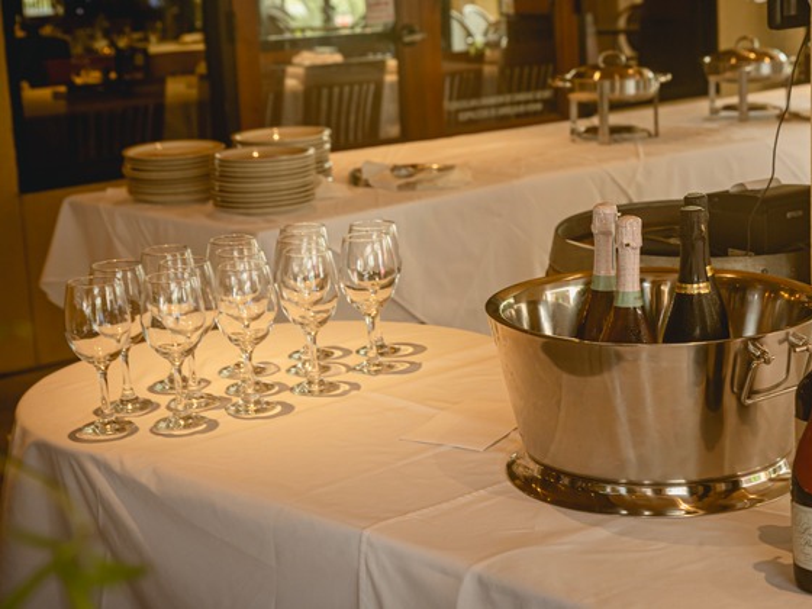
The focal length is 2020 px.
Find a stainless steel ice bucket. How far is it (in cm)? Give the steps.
Position in the image: (654, 399)
Edge pixels: (512, 402), (790, 393)
Size in the image = √((790 − 512)² + (402 − 393)²) = 278 px
Physical size ≈ 33.0 cm
Depth = focal length × physical size ÷ size in the image = 2020 × 33.0 ÷ 278 = 239.8 cm
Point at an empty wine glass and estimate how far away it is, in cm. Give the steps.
Position in the image: (99, 342)
Edge pixels: (93, 277), (106, 438)
Size in the image = √((106 − 93)² + (438 − 277)²) = 162 px
Physical size ≈ 21.7 cm
Depth = focal length × physical size ÷ size in the image = 2020 × 21.7 ÷ 162 = 270.6 cm
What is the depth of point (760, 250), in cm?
336.2
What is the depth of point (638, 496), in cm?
239.2
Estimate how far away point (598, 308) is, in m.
2.558
